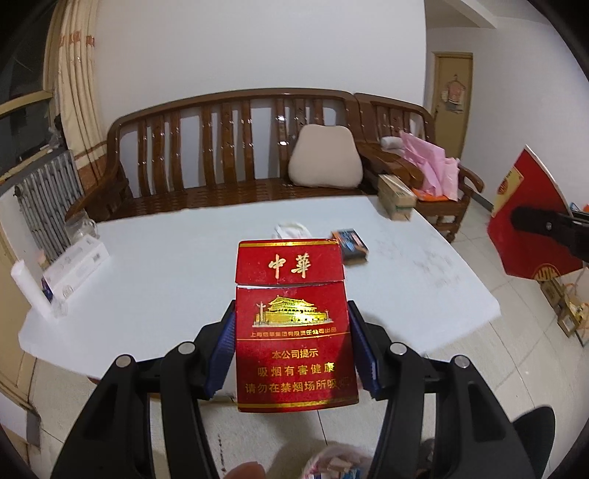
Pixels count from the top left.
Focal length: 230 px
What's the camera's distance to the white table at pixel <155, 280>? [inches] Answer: 14.7
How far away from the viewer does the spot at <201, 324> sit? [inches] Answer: 12.1
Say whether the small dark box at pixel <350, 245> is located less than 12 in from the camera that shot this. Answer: Nope.
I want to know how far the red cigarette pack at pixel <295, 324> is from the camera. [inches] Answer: 4.0
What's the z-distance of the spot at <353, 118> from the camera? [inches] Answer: 48.0
